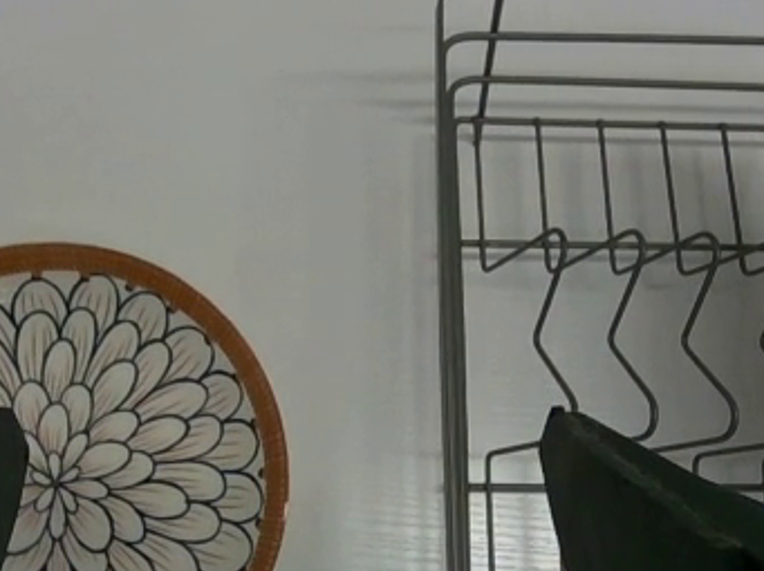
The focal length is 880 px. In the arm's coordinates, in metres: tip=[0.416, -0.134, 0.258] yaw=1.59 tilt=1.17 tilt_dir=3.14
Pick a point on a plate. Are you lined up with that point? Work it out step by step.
Plate: at (146, 534)
Spot straight below the gripper: (272, 525)
Gap right in the picture ≈ -0.054 m
Gap up in the picture ≈ -0.001 m
Picture right, in the arm's axes = (cos(yaw), sin(yaw)) = (cos(1.59), sin(1.59)) = (-0.019, 1.000)
Picture up, in the arm's axes = (-sin(yaw), cos(yaw)) = (-1.000, -0.019)
Move = gap right × picture right + gap up × picture up = -0.054 × (-0.019, 1.000) + (-0.001) × (-1.000, -0.019) = (0.002, -0.054) m
Target = tip + move = (0.416, -0.134) + (0.002, -0.054) = (0.418, -0.188) m
Distance to move = √(0.002² + (-0.054)²) = 0.054 m
Lined up (within 0.02 m)? 0.054 ≥ 0.02, so no
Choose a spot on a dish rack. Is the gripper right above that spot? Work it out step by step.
Dish rack: at (646, 113)
Spot straight below the gripper: (272, 525)
Gap right in the picture ≈ 0.188 m
Gap up in the picture ≈ 0.205 m
Picture right, in the arm's axes = (cos(yaw), sin(yaw)) = (cos(1.59), sin(1.59)) = (-0.019, 1.000)
Picture up, in the arm's axes = (-sin(yaw), cos(yaw)) = (-1.000, -0.019)
Move = gap right × picture right + gap up × picture up = 0.188 × (-0.019, 1.000) + 0.205 × (-1.000, -0.019) = (-0.209, 0.184) m
Target = tip + move = (0.416, -0.134) + (-0.209, 0.184) = (0.207, 0.050) m
Distance to move = √((-0.209)² + 0.184²) = 0.278 m
Lined up (within 0.02 m)? 0.278 ≥ 0.02, so no
